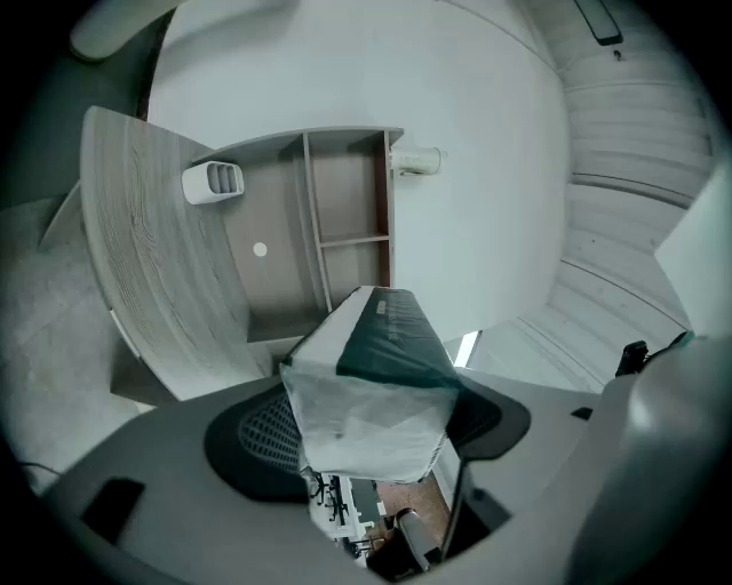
Input: Does the spot at pixel x=418, y=162 lie farther from the camera than the shelf @ x=343, y=207? (yes/no)
Output: No
Input: Which one is closer to the lens, the spot at pixel x=396, y=241 or the spot at pixel x=337, y=151, in this image?
Output: The nearer one is the spot at pixel x=337, y=151.
Input: What's the camera depth reading for the spot at pixel x=440, y=179?
Output: It's 0.564 meters away.
